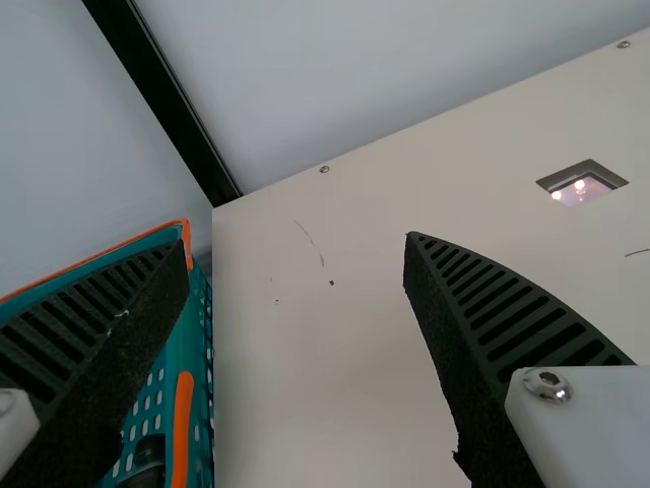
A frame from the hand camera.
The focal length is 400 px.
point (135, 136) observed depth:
51.5 cm
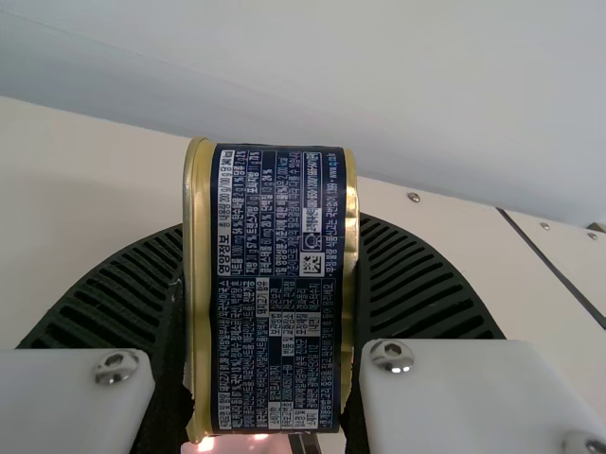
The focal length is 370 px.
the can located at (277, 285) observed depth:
10.0 cm
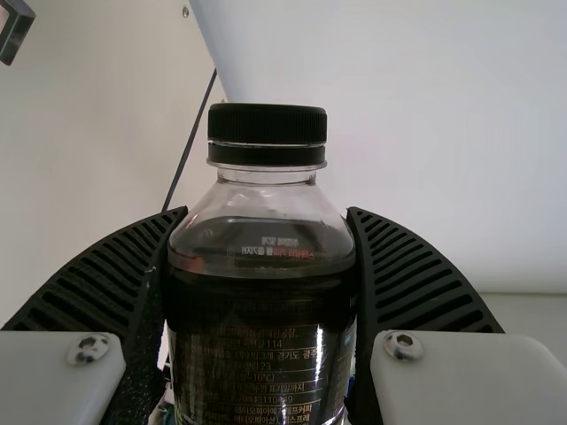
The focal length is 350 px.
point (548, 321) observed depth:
110.3 cm
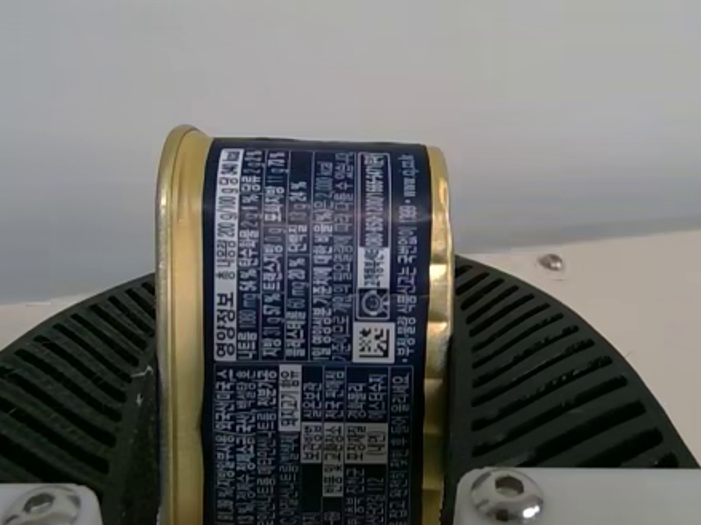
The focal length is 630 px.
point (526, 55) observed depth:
35.8 cm
